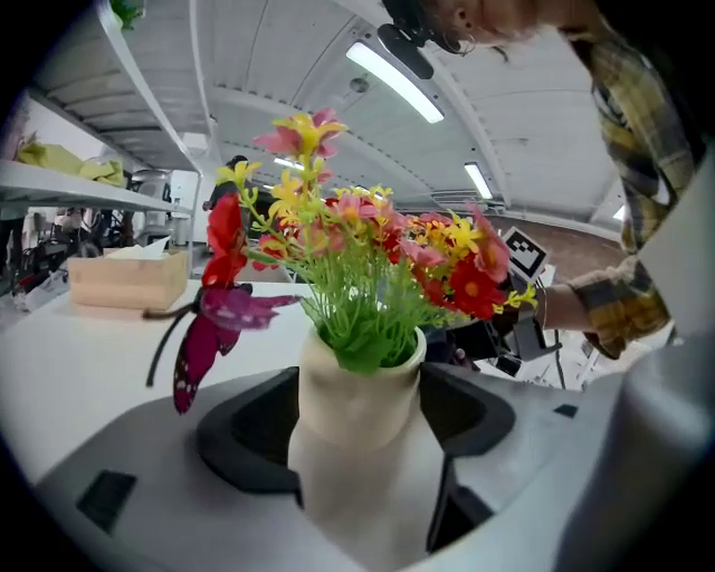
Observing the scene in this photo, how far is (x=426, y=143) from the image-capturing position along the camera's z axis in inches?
89.31

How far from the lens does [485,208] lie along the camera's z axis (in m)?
3.338

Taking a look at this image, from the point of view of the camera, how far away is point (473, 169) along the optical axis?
6.658ft

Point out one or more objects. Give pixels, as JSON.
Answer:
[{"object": "flower pot", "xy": [358, 413]}, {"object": "magenta butterfly ornament", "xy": [208, 335]}]

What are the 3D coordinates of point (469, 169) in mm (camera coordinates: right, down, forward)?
(1701, -1831, 2064)

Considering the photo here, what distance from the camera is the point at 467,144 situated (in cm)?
192.1

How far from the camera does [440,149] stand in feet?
7.504

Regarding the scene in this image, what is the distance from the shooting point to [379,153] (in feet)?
9.400

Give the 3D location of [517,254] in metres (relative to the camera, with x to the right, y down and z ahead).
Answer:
(0.198, -0.040, 0.166)

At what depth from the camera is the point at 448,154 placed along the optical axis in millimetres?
2371

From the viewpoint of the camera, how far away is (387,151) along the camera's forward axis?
2809mm
